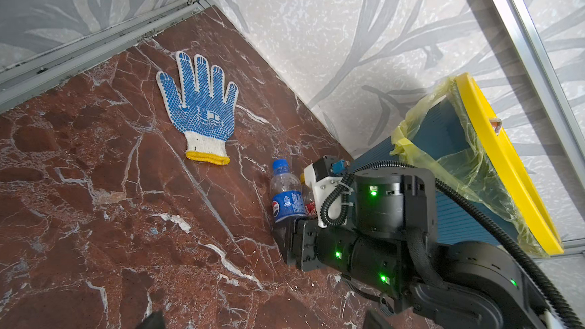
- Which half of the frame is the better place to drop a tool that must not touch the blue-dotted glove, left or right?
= right
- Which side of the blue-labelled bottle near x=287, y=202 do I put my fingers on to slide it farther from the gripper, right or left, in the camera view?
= left
